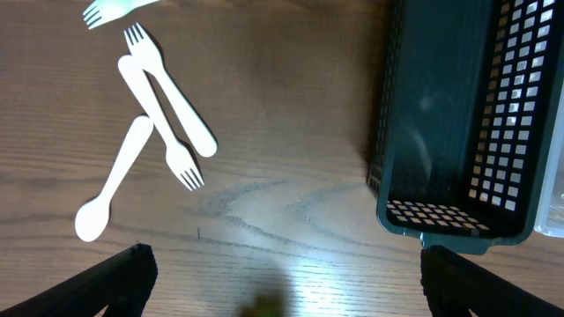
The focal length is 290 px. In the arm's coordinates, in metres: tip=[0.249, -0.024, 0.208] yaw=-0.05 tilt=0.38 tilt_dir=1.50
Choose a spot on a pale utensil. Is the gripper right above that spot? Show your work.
Pale utensil: at (92, 215)
Where the gripper would land: (282, 174)
Gap right in the picture ≈ -0.215 m
Gap up in the picture ≈ -0.049 m
Picture right, in the arm's axes = (cos(yaw), sin(yaw)) = (cos(-0.05), sin(-0.05)) = (0.999, -0.050)
Picture up, in the arm's axes = (-sin(yaw), cos(yaw)) = (0.050, 0.999)
Move = gap right × picture right + gap up × picture up = -0.215 × (0.999, -0.050) + (-0.049) × (0.050, 0.999) = (-0.217, -0.038) m
Target = tip + move = (0.249, -0.024) + (-0.217, -0.038) = (0.032, -0.062) m
Distance to move = √((-0.217)² + (-0.038)²) = 0.220 m
Lined up (within 0.02 m)? 0.220 ≥ 0.02, so no
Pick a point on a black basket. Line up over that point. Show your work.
Black basket: at (474, 75)
Where the gripper would land: (282, 174)
Gap right in the picture ≈ 0.204 m
Gap up in the picture ≈ 0.108 m
Picture right, in the arm's axes = (cos(yaw), sin(yaw)) = (cos(-0.05), sin(-0.05)) = (0.999, -0.050)
Picture up, in the arm's axes = (-sin(yaw), cos(yaw)) = (0.050, 0.999)
Move = gap right × picture right + gap up × picture up = 0.204 × (0.999, -0.050) + 0.108 × (0.050, 0.999) = (0.209, 0.098) m
Target = tip + move = (0.249, -0.024) + (0.209, 0.098) = (0.458, 0.074) m
Distance to move = √(0.209² + 0.098²) = 0.231 m
Lined up before moving (within 0.02 m)? 0.231 ≥ 0.02, so no
